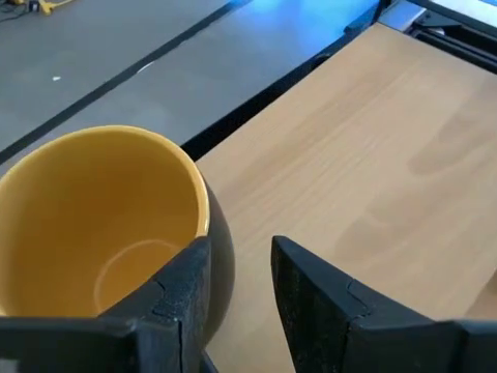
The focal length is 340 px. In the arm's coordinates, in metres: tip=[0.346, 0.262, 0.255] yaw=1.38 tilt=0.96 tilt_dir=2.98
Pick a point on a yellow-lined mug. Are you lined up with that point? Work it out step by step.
Yellow-lined mug: at (97, 207)
Going straight down, the gripper lands at: (233, 327)
Error right in the image ≈ -0.068 m
Error up in the image ≈ 0.043 m
Image right, in the arm's axes = (cos(yaw), sin(yaw)) = (cos(1.38), sin(1.38)) = (0.190, 0.982)
Image up, in the arm's axes = (-sin(yaw), cos(yaw)) = (-0.982, 0.190)
Move = error right × image right + error up × image up = -0.068 × (0.190, 0.982) + 0.043 × (-0.982, 0.190) = (-0.055, -0.059) m
Target = tip + move = (0.346, 0.262) + (-0.055, -0.059) = (0.291, 0.203) m
Distance to move = √((-0.055)² + (-0.059)²) = 0.081 m
Lined up (within 0.02 m)? 0.081 ≥ 0.02, so no
